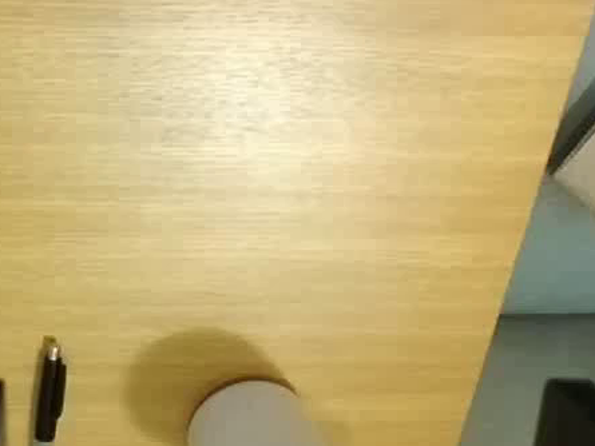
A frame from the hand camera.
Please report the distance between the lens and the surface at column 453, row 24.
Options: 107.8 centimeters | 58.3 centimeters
58.3 centimeters
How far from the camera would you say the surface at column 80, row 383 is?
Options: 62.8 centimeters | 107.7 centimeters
62.8 centimeters
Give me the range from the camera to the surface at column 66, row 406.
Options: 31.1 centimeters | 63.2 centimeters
63.2 centimeters
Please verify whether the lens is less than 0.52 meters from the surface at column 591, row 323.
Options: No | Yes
No
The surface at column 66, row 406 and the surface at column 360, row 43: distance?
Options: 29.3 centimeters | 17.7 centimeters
29.3 centimeters
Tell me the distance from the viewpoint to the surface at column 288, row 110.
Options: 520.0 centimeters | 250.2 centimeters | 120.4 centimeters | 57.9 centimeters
57.9 centimeters
